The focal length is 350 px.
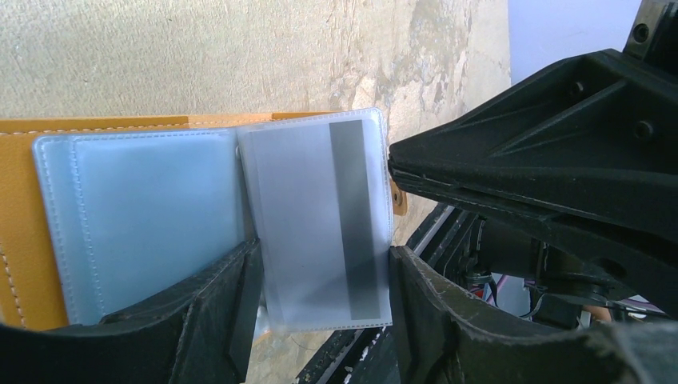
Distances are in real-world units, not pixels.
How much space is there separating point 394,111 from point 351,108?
5.3 cm

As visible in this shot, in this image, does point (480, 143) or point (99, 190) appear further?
point (480, 143)

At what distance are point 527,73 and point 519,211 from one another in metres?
0.517

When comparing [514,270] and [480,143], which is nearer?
[480,143]

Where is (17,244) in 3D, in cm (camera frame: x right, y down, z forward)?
(-8.6, 1.3, 9.0)

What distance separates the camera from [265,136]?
0.136 meters

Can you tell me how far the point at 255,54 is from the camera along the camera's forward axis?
151 mm

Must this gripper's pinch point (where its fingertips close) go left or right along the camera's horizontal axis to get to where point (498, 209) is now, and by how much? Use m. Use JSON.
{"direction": "right", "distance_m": 0.061}

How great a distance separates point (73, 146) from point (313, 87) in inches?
4.45

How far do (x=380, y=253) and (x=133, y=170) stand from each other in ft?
0.308

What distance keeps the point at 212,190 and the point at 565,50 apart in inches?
22.47

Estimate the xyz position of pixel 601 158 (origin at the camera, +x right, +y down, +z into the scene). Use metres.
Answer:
(0.082, -0.011, 0.108)

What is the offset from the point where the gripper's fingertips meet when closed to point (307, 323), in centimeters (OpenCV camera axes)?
(-0.8, 3.2, 0.1)

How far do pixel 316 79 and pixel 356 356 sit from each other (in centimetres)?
18.0

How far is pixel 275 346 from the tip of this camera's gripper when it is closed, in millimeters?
64

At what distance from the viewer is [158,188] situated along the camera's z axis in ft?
0.377

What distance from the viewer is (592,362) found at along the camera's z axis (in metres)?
0.034

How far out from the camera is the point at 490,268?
37.6cm

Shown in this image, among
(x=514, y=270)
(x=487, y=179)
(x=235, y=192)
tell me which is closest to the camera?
(x=487, y=179)

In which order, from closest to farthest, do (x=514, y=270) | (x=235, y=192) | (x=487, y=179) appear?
(x=487, y=179) → (x=235, y=192) → (x=514, y=270)

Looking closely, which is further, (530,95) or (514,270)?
(514,270)

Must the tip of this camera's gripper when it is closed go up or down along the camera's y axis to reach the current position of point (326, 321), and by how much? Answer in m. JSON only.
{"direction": "down", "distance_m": 0.031}

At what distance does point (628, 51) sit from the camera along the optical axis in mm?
120

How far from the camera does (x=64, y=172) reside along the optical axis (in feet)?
0.314

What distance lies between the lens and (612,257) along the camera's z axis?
10.5 cm

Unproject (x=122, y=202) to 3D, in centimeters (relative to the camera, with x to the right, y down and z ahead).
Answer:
(-6.9, 0.3, 10.7)

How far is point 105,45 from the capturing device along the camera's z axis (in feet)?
0.350
